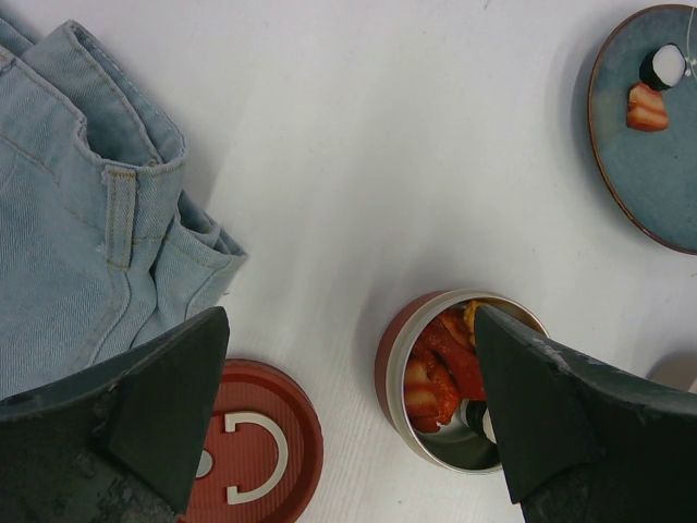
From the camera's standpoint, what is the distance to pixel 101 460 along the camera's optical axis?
0.247 ft

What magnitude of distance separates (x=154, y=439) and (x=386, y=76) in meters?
0.289

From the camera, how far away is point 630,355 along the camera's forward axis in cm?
35.2

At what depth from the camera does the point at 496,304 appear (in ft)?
0.898

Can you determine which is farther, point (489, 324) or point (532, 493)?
point (489, 324)

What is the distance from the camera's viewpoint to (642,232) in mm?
363

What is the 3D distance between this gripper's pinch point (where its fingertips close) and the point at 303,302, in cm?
14.3

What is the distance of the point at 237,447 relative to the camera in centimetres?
25.7

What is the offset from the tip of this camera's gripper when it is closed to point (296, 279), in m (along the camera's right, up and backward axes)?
(-0.037, 0.006, -0.138)

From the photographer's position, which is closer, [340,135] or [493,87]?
[340,135]

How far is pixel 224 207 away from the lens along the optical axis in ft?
0.914

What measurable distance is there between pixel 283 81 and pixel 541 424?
0.272 meters

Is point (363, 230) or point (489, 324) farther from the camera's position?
point (363, 230)

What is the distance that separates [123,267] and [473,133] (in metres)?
0.260

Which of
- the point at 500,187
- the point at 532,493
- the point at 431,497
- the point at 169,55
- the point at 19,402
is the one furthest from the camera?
the point at 500,187

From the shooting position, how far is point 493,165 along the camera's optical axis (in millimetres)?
332

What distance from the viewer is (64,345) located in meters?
0.229

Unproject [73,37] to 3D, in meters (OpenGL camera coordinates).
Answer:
(-0.152, 0.120, -0.227)

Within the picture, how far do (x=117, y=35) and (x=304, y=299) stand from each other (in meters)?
0.207

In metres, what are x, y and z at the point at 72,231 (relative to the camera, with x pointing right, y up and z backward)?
(-0.146, 0.015, -0.218)

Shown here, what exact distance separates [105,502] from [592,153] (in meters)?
0.363

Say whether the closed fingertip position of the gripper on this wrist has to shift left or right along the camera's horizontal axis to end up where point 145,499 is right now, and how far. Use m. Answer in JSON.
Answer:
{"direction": "left", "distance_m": 0.043}

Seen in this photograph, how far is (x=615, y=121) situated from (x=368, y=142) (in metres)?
0.214

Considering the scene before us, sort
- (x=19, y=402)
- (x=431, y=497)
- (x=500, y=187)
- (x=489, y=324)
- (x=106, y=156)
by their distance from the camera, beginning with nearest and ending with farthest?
(x=19, y=402) < (x=489, y=324) < (x=106, y=156) < (x=431, y=497) < (x=500, y=187)

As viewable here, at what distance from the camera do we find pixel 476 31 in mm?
336

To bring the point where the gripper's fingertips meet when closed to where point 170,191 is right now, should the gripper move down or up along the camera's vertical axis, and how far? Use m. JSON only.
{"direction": "up", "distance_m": 0.053}

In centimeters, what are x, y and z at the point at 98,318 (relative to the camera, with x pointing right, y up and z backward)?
(-14.2, -3.2, -23.3)
